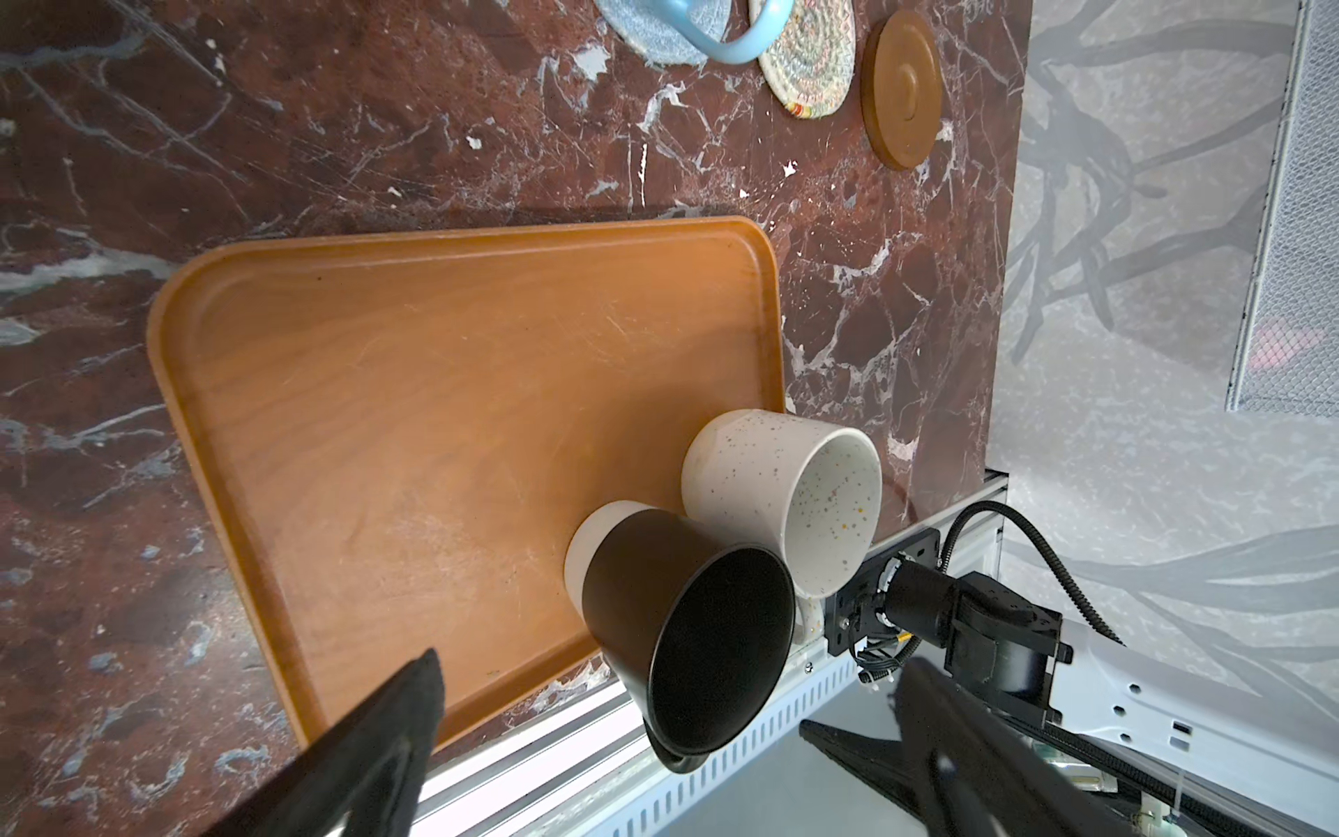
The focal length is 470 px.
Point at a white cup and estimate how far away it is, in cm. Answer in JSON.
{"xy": [783, 478], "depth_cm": 23.4}
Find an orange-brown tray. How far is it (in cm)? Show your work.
Position in the image: (420, 393)
Edges: (458, 230), (484, 720)
Span in the image = √((484 - 458)² + (720 - 230)²) = 491 px
Real span ≈ 22.7 cm
Depth = focal length × real span / span in the image = 470 × 22.7 / 491 = 21.7 cm
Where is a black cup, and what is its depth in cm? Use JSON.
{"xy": [718, 632], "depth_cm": 25.2}
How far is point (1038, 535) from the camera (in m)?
0.483
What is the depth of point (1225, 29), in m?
0.471
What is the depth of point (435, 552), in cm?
22.6
